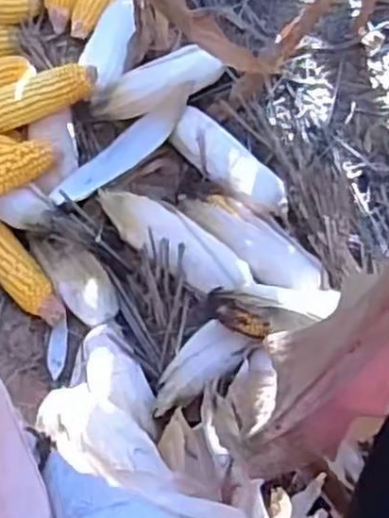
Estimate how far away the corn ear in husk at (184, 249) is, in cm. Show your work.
Endpoints: (101, 191), (240, 287)
True size ≈ 20.7 cm
Size in the image = √((240 − 101)² + (287 − 191)²) = 169 px
Focal length ≈ 700 px
Depth = focal length × true size ÷ size in the image = 700 × 20.7 ÷ 169 = 85.7 cm
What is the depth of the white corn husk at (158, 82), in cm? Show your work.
Endpoints: (93, 113), (218, 59)
True size ≈ 18.7 cm
Size in the image = √((218 − 93)² + (113 − 59)²) = 136 px
Depth = focal length × true size ÷ size in the image = 700 × 18.7 ÷ 136 = 96.2 cm
